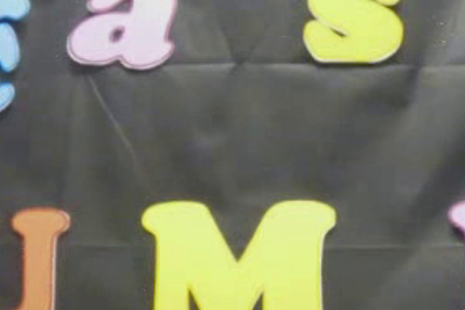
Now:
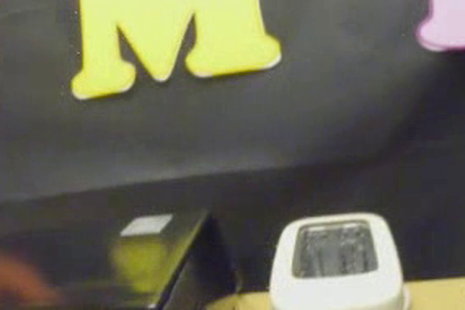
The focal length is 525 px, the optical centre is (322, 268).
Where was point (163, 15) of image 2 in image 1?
[234, 289]
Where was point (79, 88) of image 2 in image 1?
out of view
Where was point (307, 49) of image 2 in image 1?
out of view
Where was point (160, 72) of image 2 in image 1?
out of view
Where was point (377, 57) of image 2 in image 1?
out of view
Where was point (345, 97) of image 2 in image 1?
out of view
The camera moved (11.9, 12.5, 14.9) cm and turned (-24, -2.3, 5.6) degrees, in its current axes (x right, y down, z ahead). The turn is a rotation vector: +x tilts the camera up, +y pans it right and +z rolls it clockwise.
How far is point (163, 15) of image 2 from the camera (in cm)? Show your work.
Same point in image 1: (234, 289)
Lens distortion: too large to triangulate
Depth ~ 71.7 cm
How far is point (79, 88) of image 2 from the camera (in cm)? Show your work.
Same point in image 1: out of view, so can't triangulate
Depth ~ 75.6 cm
